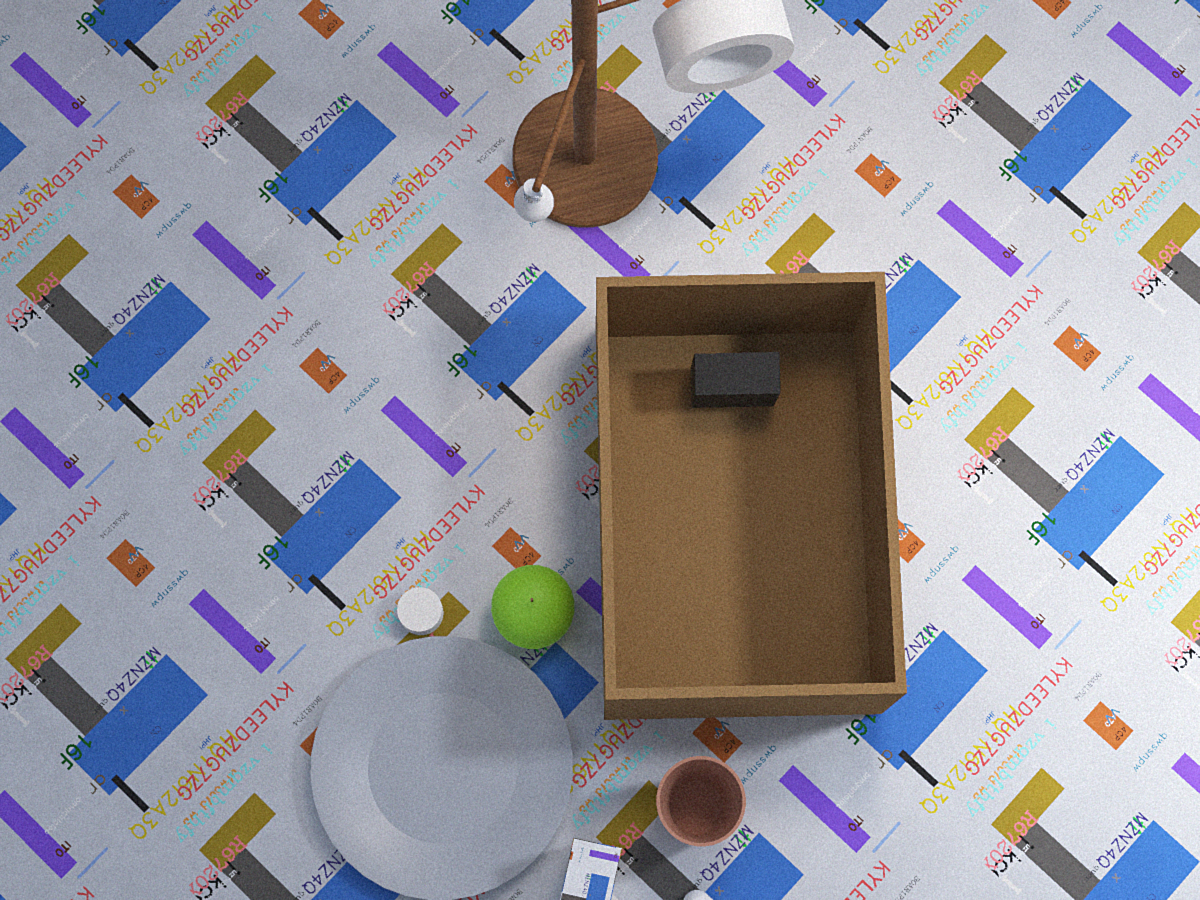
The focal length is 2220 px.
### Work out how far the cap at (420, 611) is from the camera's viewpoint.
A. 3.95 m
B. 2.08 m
B

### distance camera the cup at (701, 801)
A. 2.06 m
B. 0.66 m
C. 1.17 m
A

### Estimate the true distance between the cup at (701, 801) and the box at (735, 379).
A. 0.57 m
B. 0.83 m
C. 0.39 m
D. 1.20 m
C

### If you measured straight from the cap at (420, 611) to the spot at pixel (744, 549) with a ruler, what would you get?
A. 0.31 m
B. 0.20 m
A

